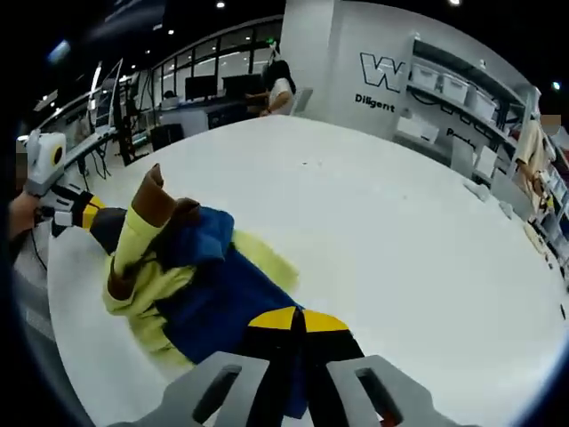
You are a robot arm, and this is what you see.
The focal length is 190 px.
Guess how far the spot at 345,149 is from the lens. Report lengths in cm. It's 53.0 centimetres away.
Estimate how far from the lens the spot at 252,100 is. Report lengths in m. It's about 1.947 metres away.
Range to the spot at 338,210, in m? About 0.284 metres from the camera.
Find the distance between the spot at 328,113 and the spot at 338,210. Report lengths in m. 2.493 metres
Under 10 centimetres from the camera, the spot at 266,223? no
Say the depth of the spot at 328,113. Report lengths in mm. Roughly 2247 millimetres.
